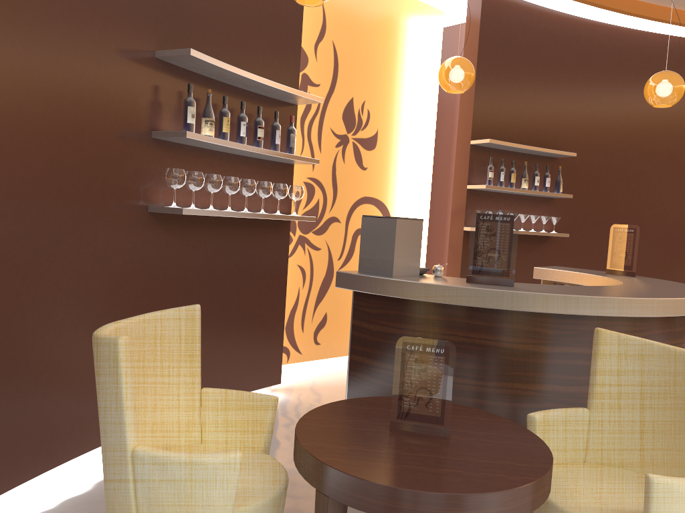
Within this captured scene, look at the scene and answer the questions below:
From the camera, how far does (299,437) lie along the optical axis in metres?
1.96

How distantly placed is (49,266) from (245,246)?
1.57m

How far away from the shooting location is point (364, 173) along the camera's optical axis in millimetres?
6065

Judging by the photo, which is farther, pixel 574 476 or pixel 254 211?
pixel 254 211

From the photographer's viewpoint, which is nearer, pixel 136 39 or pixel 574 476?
pixel 574 476

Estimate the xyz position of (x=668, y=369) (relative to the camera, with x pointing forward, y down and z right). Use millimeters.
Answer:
(2366, 452, 1301)

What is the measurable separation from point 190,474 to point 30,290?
1.40 metres

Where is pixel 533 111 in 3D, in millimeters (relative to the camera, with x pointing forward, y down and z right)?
(6362, -1560, 2048)

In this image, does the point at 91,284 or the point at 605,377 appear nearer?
the point at 605,377

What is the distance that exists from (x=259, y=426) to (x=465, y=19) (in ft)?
20.1

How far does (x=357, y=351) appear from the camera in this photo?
3.46 meters

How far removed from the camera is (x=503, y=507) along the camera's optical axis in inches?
65.5

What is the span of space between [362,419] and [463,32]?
5.93 metres

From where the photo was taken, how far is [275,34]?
13.9 feet

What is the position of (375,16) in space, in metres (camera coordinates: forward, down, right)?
(5.96, -2.42, 0.33)

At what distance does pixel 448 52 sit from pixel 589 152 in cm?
202

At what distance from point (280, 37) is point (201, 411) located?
2.88 meters

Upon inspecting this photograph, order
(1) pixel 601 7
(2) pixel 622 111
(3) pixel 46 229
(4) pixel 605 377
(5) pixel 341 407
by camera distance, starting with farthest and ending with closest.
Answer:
1. (2) pixel 622 111
2. (1) pixel 601 7
3. (3) pixel 46 229
4. (4) pixel 605 377
5. (5) pixel 341 407

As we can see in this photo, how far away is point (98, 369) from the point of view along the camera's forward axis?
185cm

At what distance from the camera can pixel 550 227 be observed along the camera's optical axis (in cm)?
661

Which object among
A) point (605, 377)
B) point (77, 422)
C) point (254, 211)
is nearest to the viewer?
point (605, 377)

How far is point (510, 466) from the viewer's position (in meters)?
1.83

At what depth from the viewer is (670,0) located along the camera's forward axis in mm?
6413
